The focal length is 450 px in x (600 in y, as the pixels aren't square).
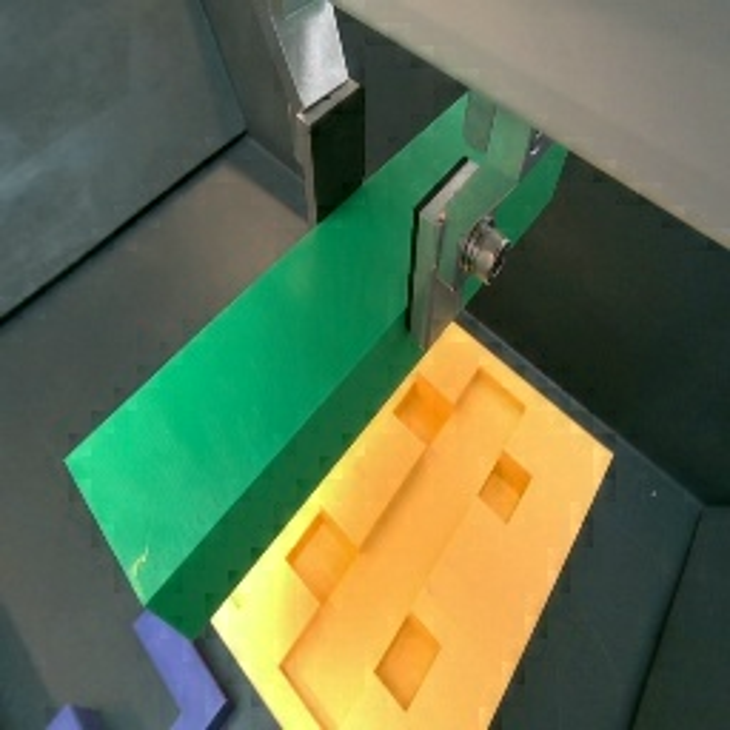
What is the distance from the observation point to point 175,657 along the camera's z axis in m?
0.266

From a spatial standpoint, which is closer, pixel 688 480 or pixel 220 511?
pixel 220 511

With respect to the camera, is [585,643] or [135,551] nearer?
[135,551]

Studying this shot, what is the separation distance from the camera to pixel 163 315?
416 millimetres

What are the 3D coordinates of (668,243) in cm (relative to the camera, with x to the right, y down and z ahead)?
(19.5, -5.7, 27.5)

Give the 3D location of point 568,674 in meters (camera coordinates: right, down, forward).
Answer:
(0.139, 0.153, 0.290)

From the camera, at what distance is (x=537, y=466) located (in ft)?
0.964

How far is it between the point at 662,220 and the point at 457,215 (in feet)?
0.786

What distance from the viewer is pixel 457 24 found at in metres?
0.064

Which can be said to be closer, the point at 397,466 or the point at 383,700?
the point at 383,700

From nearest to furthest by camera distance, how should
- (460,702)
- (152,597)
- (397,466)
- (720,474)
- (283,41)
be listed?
(152,597)
(283,41)
(460,702)
(397,466)
(720,474)

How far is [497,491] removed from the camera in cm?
31.3

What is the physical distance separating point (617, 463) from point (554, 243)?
14.5 centimetres

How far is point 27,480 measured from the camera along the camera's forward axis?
0.345 metres

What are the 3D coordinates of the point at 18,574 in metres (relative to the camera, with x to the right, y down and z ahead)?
(-0.241, 0.112, 0.314)

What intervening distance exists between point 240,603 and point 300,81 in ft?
0.735

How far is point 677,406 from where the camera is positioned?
0.317 meters

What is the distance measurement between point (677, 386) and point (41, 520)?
0.470m

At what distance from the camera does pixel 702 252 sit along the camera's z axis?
265mm

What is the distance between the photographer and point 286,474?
0.375 ft

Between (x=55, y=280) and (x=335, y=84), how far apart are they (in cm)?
42.1

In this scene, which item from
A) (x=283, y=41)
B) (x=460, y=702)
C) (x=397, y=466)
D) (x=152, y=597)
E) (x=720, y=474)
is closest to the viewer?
(x=152, y=597)

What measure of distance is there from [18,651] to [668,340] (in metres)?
0.464
